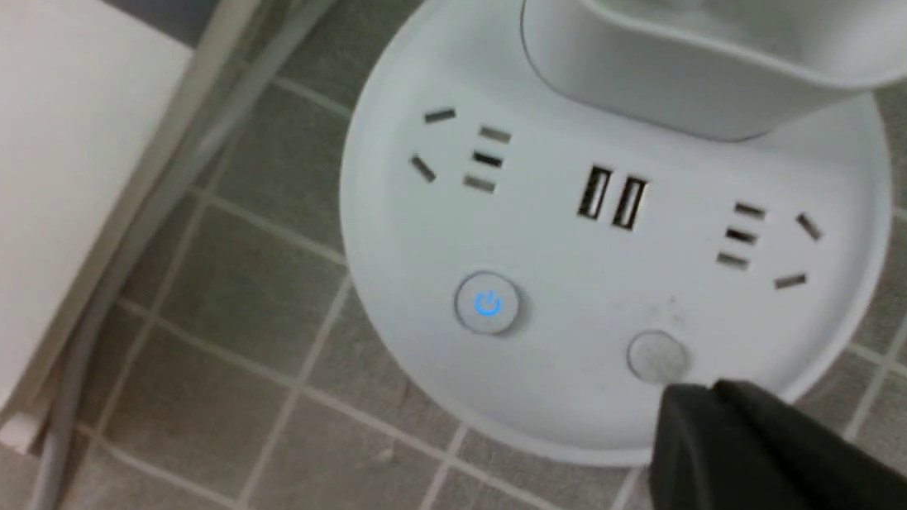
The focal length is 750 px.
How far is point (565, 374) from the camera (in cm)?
18.0
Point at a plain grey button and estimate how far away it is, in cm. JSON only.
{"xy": [656, 355], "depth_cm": 17.8}
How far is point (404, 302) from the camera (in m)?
0.182
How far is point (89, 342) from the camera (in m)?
0.208
